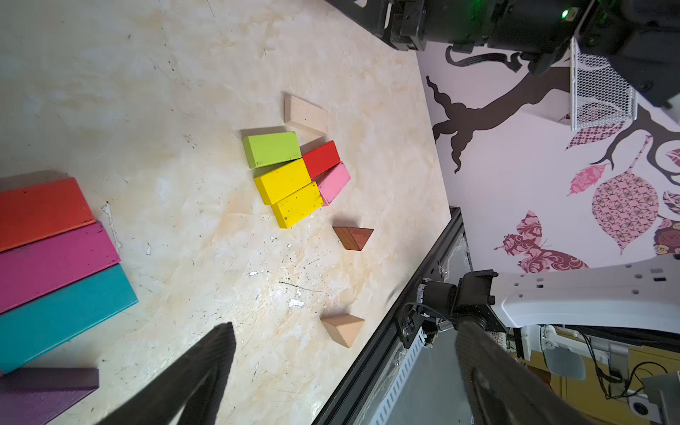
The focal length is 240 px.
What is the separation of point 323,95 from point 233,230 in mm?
210

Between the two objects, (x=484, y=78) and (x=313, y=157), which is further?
(x=484, y=78)

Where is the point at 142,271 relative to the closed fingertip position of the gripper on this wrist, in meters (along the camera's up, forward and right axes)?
(0.002, 0.086, -0.153)

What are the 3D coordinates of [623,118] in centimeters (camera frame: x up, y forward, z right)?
(15.3, 45.7, 54.4)

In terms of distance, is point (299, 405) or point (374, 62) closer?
point (299, 405)

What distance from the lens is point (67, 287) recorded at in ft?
0.475

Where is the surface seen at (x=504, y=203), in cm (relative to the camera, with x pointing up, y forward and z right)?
(0.0, 63.4, 43.3)

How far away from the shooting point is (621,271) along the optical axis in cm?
28.5

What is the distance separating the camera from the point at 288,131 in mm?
269

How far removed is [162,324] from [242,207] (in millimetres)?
110

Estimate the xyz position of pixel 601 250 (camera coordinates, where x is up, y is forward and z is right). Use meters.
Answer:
(-0.103, 0.548, 0.601)

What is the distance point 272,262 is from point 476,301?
1.042 ft

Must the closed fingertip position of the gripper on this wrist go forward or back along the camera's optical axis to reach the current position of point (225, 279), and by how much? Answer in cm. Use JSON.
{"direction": "forward", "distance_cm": 12.9}

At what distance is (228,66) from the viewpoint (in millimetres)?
238

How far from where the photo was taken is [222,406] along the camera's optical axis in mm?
216

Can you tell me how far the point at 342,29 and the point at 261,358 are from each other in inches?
17.00

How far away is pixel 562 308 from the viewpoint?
29.4cm

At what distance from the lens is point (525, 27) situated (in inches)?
7.08

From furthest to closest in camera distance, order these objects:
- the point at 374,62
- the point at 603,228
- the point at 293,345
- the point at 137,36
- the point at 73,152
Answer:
1. the point at 603,228
2. the point at 374,62
3. the point at 293,345
4. the point at 137,36
5. the point at 73,152

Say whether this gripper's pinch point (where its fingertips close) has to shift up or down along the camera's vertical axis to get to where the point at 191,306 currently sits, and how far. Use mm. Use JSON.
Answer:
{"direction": "down", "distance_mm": 32}

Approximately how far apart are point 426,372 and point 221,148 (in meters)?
0.549

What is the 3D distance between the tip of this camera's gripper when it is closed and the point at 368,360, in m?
0.327

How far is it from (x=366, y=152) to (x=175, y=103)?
26.7cm

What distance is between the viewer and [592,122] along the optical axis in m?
0.478

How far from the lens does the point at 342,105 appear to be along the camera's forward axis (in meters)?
0.361

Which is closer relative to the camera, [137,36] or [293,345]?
[137,36]

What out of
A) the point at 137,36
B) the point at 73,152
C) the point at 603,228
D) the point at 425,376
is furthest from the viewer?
the point at 603,228
